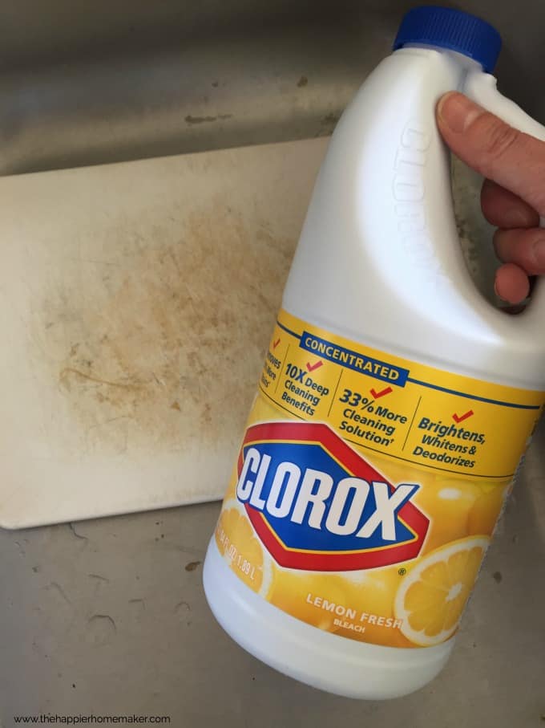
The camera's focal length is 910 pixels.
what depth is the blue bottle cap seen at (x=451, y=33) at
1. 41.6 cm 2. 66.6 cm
1. 41.6 cm
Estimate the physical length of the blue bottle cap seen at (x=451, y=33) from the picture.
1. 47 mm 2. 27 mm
1. 47 mm
